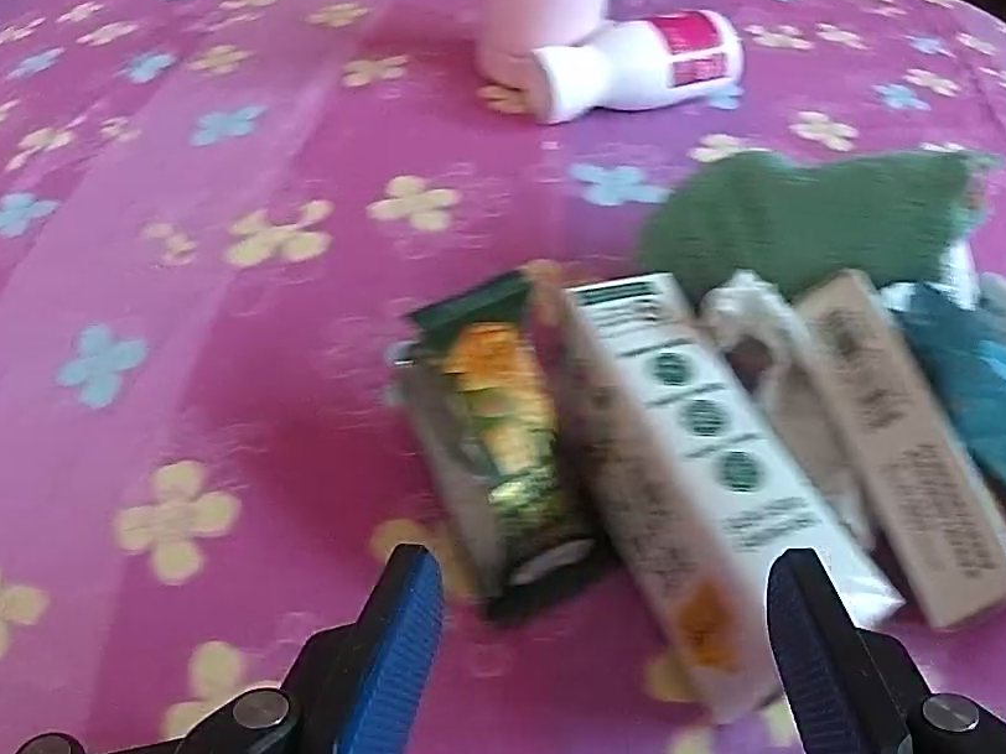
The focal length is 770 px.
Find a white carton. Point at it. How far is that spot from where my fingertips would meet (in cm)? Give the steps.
Where the fingertips would meet: pixel (603, 584), depth ~ 13.1 cm
White carton: pixel (699, 494), depth ~ 17.2 cm
Ahead = object depth - fingertip depth = 17.2 - 13.1 = 4.1 cm
Right of the fingertips ~ 2.2 cm
Down from the fingertips ~ -1.0 cm
Straight-line distance = sqrt(ahead**2 + right**2 + down**2) = sqrt(4.1**2 + 2.2**2 + (-1.0)**2) = 4.8 cm
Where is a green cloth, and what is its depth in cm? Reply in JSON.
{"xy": [892, 214], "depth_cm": 20.9}
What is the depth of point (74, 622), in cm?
17.3
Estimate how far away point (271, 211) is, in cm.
29.8
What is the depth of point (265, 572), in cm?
19.6
